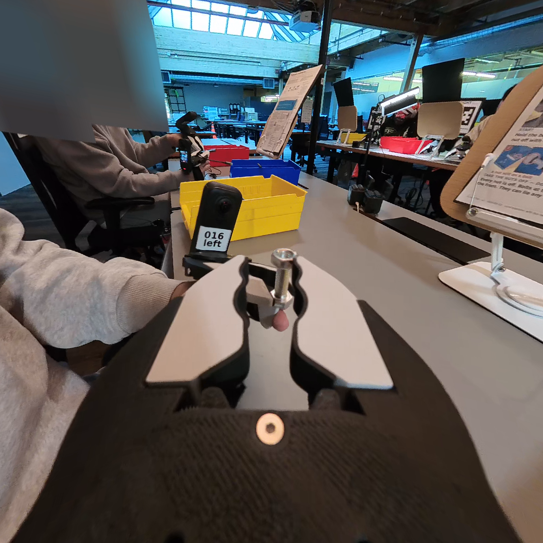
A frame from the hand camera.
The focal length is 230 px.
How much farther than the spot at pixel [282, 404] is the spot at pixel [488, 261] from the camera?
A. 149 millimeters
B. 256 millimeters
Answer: B
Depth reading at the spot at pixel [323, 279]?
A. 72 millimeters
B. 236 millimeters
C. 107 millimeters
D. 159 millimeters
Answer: C
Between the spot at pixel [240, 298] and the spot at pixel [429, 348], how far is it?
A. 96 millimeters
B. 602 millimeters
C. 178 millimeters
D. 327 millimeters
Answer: D
